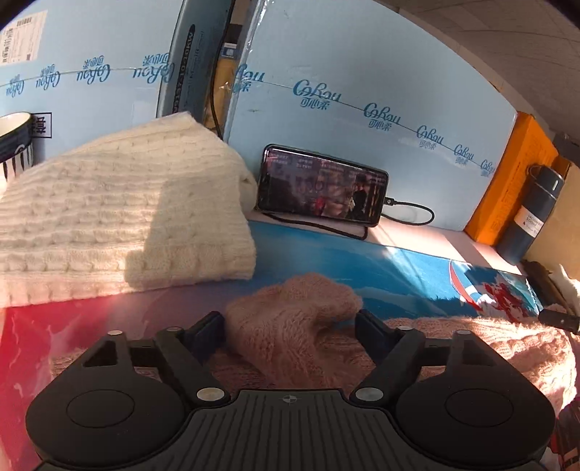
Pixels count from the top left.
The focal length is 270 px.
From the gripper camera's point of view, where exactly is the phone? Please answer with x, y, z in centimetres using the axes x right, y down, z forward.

(0.8, -7.3, 28.8)

